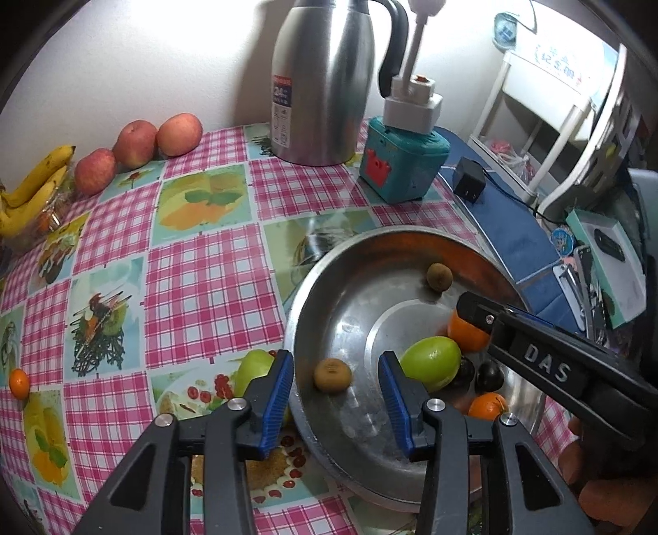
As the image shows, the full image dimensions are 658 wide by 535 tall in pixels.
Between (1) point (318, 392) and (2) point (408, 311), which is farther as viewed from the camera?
(2) point (408, 311)

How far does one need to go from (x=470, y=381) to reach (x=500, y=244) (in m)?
0.20

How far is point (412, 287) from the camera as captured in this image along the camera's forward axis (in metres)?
0.23

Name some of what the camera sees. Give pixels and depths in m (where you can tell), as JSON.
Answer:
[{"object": "teal box", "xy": [403, 165], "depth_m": 0.229}, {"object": "steel bowl", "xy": [313, 288], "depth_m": 0.177}, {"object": "steel kettle", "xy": [325, 82], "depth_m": 0.209}, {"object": "brown kiwi", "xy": [333, 373], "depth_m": 0.158}, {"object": "small orange fruit", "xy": [19, 383]}]

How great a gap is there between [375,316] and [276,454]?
0.439 ft

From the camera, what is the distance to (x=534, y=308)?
0.24 metres

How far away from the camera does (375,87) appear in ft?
1.17

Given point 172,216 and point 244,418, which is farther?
point 172,216

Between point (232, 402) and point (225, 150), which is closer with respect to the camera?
point (232, 402)

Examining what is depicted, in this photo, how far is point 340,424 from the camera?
159 mm

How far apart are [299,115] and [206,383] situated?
288mm

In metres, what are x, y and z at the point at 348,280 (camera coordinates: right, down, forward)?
(0.013, -0.008, 0.206)

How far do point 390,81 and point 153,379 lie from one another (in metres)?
0.34

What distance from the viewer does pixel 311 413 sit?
14.1 cm

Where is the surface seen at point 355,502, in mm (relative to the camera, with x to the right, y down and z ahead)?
(16, 151, 133)

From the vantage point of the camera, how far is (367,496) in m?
0.11

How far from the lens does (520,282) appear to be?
10.07 inches

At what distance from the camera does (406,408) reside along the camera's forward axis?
74mm
